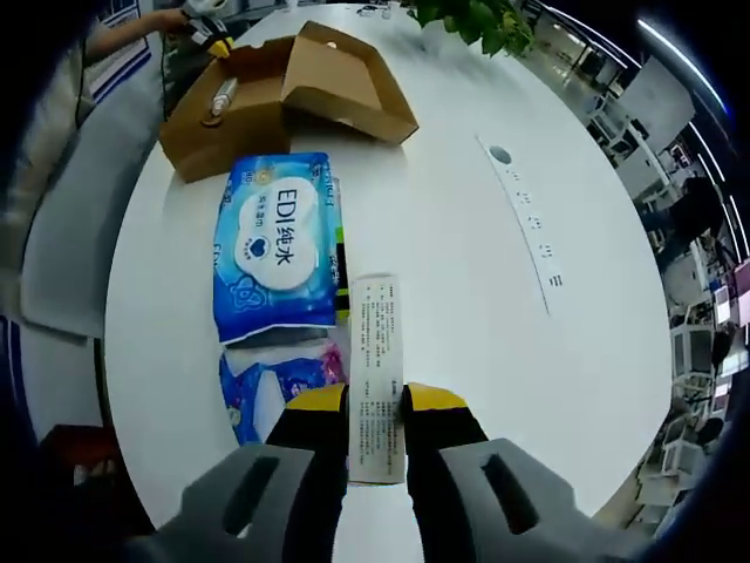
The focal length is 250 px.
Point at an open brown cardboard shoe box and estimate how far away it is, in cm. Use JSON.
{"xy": [281, 100], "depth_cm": 18.5}
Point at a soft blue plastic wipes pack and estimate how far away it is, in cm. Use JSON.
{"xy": [277, 246], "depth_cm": 19.1}
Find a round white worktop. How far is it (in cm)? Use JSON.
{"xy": [469, 270], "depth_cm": 24.7}
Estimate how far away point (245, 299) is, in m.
0.176
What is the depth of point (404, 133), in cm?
25.7
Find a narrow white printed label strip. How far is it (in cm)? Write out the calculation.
Position in the image: (377, 364)
Edge pixels: (350, 379), (402, 379)
Apparent size = 402 - 350 = 52 px
Physical size ≈ 2.5 cm
Depth = focal length · physical size / apparent size = 250 · 2.5 / 52 = 12.0 cm
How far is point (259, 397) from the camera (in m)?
0.137
